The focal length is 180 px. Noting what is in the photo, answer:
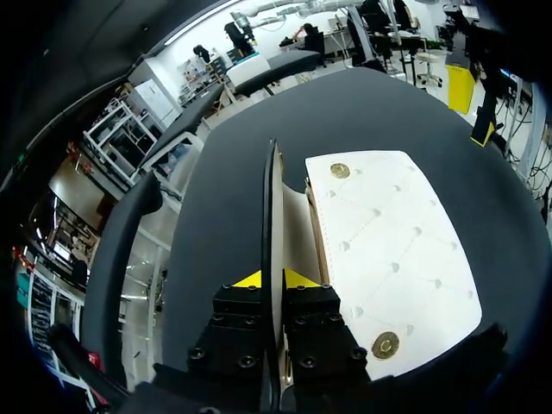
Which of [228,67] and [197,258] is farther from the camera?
[228,67]

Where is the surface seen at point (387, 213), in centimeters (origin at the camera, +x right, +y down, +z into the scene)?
(8.9, 0.7, 12.6)

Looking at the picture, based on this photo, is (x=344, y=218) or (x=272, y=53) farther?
(x=272, y=53)

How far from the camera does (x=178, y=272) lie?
0.985 feet

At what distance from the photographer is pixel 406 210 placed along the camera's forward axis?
0.404 feet

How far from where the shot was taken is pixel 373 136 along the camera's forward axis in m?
0.278

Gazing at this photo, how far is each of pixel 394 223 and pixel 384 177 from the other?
0.052 m

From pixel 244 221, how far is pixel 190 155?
11.441 ft

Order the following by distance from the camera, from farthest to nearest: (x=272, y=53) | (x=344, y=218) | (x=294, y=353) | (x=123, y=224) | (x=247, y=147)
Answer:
1. (x=272, y=53)
2. (x=123, y=224)
3. (x=247, y=147)
4. (x=344, y=218)
5. (x=294, y=353)

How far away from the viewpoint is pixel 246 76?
1.166m

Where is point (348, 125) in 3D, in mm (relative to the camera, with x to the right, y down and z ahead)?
(147, -162, 326)

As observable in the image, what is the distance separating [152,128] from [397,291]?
4999mm

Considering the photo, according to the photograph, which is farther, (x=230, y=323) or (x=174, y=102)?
(x=174, y=102)

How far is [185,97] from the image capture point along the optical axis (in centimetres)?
435.7

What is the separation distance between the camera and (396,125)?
0.268 m

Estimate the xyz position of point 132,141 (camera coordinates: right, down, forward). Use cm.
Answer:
(-300.7, -132.5, 278.6)

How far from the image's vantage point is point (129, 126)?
2.846 meters

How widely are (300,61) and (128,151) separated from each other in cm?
357.4

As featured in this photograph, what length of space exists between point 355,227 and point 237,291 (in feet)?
0.308

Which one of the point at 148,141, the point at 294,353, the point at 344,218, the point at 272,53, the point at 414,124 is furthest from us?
the point at 272,53

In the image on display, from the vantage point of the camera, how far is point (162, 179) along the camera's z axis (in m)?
1.552

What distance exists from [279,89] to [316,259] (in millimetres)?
3604

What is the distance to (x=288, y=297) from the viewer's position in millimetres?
78
